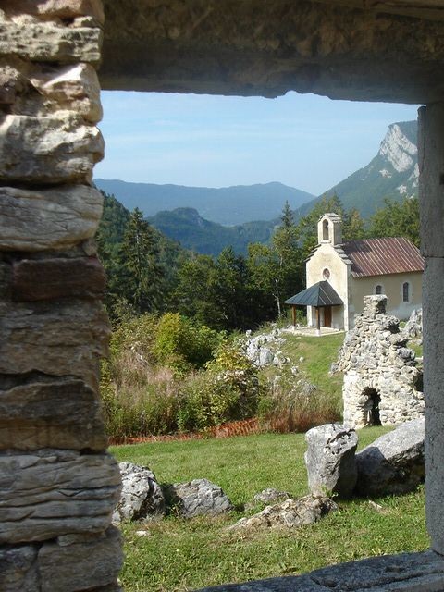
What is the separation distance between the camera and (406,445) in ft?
23.3

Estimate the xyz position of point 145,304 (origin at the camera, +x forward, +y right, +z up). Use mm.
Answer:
(37781, -4192, -483)

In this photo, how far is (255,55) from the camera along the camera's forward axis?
278 cm

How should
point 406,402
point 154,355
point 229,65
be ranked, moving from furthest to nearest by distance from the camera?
point 154,355 → point 406,402 → point 229,65

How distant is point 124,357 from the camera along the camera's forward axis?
51.7 ft

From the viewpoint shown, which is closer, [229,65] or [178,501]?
[229,65]

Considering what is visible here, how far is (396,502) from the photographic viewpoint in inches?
257

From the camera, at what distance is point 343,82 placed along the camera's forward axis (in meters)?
3.06

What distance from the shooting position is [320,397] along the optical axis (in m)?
14.1

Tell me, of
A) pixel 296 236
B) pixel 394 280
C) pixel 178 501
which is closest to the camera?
pixel 178 501

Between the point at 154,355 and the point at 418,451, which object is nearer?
the point at 418,451

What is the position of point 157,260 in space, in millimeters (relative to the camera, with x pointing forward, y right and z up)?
(40094, -3748, 2076)

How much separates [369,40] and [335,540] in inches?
153

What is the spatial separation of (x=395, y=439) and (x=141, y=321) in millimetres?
12611

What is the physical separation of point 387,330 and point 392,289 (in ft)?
61.5

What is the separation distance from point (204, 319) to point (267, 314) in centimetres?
386

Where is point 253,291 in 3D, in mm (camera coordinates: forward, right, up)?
(36688, 1702, 222)

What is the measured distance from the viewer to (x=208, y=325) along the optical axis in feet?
115

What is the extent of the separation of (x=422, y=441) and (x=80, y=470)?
572 cm

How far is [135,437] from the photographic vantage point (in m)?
12.8

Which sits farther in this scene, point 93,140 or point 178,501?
point 178,501

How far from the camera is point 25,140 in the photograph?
209cm

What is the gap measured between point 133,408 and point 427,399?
10.0 metres
